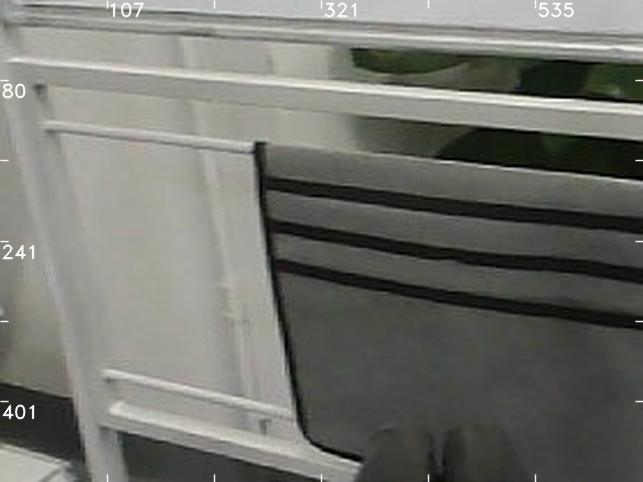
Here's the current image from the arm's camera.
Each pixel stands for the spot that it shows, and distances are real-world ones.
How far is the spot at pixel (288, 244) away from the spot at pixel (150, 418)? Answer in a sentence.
Going straight from the spot at pixel (288, 244) to the spot at pixel (150, 418) covers 30.5 centimeters.
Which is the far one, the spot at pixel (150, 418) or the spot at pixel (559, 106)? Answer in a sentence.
Of the two, the spot at pixel (150, 418) and the spot at pixel (559, 106), the farther is the spot at pixel (150, 418).
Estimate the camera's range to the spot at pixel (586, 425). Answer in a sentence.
The camera is separated from the spot at pixel (586, 425) by 85.4 centimeters.
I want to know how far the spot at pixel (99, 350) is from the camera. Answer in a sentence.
The photo places the spot at pixel (99, 350) at a depth of 115.7 centimeters.
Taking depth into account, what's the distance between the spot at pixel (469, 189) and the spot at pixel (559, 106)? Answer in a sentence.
A straight line from the spot at pixel (469, 189) to the spot at pixel (559, 106) would be 9.9 centimeters long.
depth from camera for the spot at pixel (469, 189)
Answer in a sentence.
Relative to the camera, the spot at pixel (469, 189) sits at a depth of 82.4 centimeters.
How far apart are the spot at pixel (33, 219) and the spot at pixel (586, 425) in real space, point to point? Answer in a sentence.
The straight-line distance between the spot at pixel (33, 219) and the spot at pixel (586, 425) is 54.8 centimeters.
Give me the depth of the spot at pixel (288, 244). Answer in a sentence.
The depth of the spot at pixel (288, 244) is 93.8 centimeters.
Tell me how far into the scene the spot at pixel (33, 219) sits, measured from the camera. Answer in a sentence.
The estimated depth of the spot at pixel (33, 219) from the camera is 108.9 centimeters.
